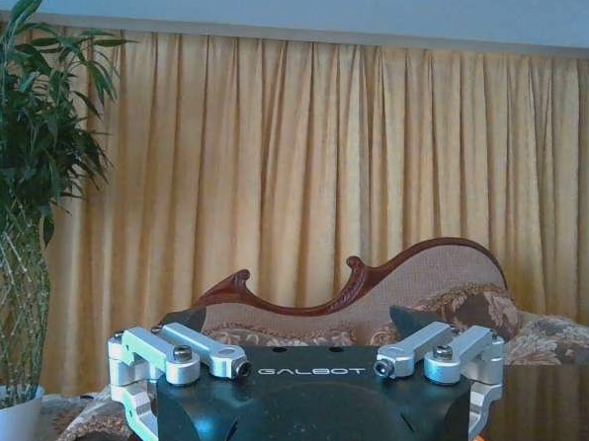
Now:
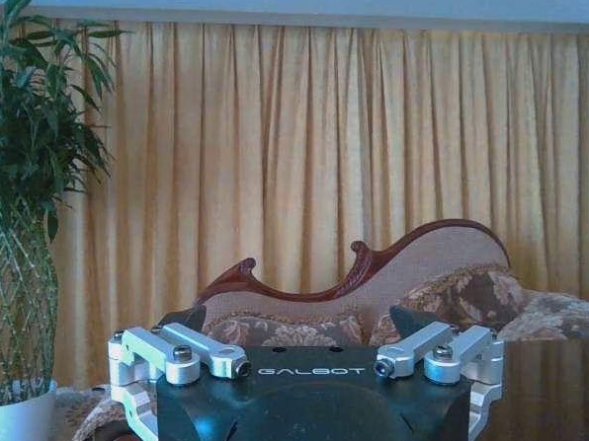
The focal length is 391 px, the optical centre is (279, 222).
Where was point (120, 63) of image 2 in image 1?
[124, 72]
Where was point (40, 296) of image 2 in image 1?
[31, 301]
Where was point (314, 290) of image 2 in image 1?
[308, 304]
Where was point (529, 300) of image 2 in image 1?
[524, 322]
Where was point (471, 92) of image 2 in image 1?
[472, 111]
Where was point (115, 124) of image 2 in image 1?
[116, 132]
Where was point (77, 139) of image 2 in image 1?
[77, 145]
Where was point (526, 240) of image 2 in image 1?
[523, 261]
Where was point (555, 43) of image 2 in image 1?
[556, 67]
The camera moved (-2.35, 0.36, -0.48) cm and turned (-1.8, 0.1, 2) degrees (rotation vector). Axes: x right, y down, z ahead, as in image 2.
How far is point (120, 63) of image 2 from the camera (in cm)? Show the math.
Same point in image 1: (124, 72)
Lens distortion: small
Without the rotation = (124, 72) rotated by (1.8, -0.1, -2) degrees = (116, 63)
Shift in x = 116 − 120 = -4 px, too small to triangulate
Depth by eye ≈ 242.6 cm
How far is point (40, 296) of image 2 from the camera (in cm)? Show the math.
Same point in image 1: (31, 301)
Lens distortion: small
Without the rotation = (31, 301) rotated by (1.8, -0.1, -2) degrees = (34, 297)
Shift in x = 34 − 40 = -6 px, too small to triangulate
Depth by eye ≈ 170.9 cm
